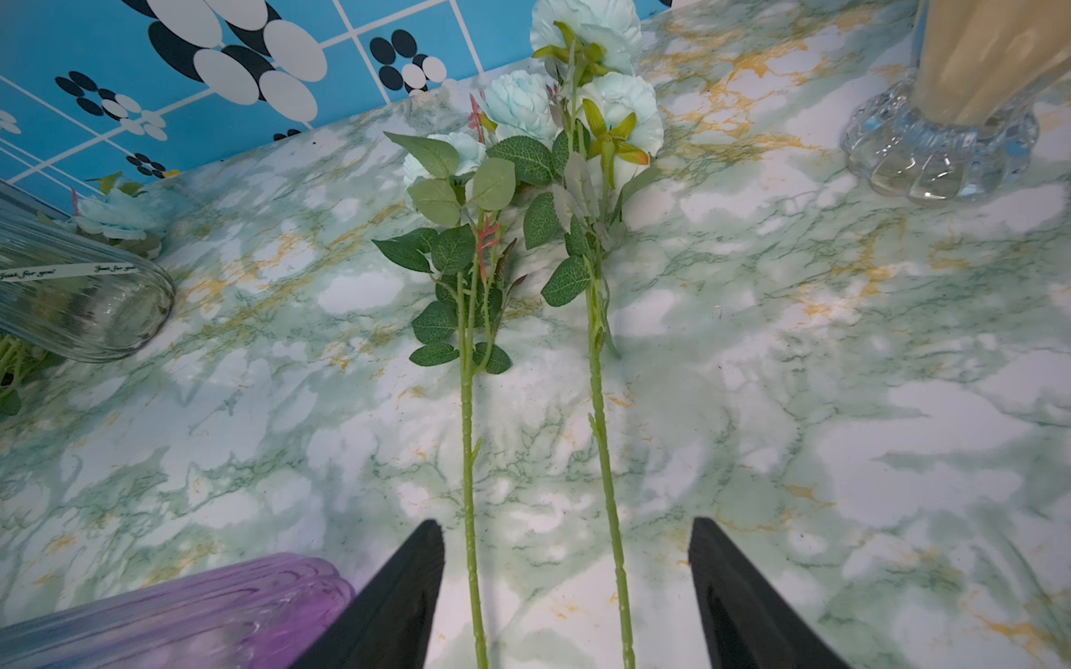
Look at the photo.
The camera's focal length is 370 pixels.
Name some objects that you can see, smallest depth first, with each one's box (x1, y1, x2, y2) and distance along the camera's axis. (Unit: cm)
- clear glass vase: [842, 0, 1071, 205]; 20.9 cm
- light blue artificial flower: [577, 72, 664, 190]; 25.3 cm
- light blue artificial flower: [484, 70, 559, 147]; 27.0 cm
- light blue artificial flower: [403, 132, 486, 188]; 27.1 cm

